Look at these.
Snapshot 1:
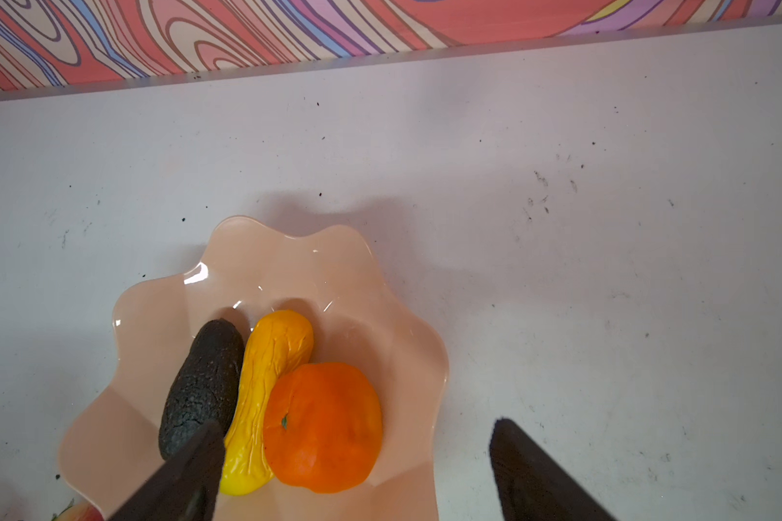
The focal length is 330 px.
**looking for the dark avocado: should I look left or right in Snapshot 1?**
left

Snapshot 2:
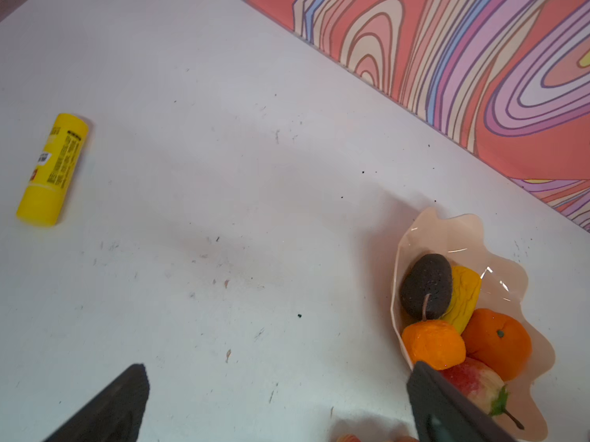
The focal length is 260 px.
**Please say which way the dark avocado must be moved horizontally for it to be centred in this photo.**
left

